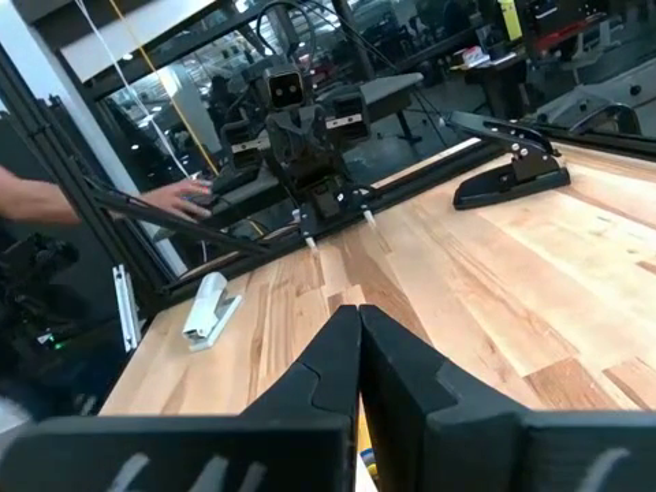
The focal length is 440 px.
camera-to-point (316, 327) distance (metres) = 0.50
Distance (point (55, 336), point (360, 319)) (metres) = 0.92
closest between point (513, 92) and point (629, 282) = point (629, 282)
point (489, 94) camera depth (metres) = 2.61
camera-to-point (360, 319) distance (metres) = 0.09
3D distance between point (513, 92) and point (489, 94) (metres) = 0.95
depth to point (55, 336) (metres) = 0.83
